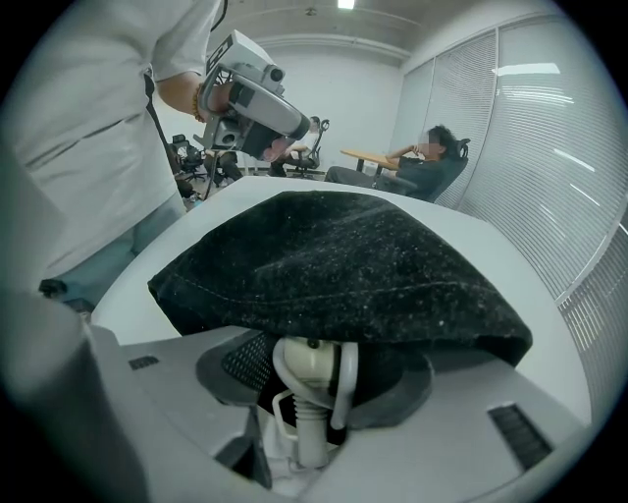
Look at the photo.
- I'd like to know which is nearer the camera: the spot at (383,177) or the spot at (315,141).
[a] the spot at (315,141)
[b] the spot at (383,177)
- b
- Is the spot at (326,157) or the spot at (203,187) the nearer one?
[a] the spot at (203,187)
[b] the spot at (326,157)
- a
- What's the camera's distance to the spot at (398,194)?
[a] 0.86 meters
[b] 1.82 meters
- a
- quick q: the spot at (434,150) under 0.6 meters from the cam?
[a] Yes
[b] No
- b
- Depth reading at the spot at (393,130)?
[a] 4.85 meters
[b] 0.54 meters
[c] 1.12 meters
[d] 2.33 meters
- d
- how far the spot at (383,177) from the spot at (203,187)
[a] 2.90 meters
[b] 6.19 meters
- a
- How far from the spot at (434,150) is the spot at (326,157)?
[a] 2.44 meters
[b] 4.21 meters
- a
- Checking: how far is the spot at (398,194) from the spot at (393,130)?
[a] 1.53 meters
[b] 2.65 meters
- b
